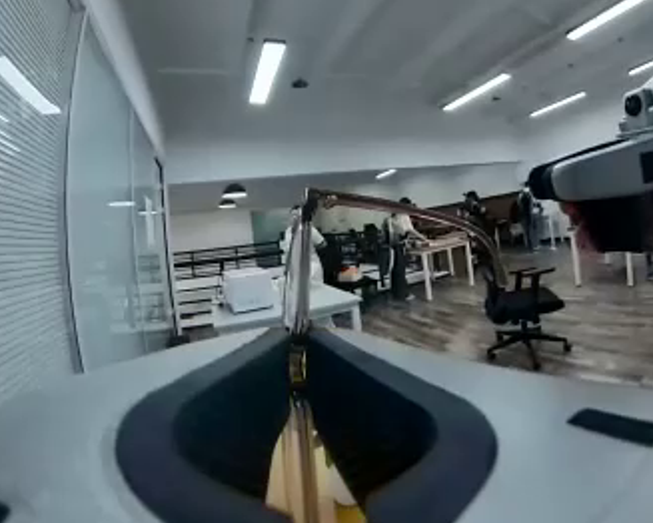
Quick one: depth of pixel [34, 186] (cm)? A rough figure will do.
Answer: About 67 cm.
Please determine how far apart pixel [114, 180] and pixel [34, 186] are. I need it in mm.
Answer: About 970 mm.
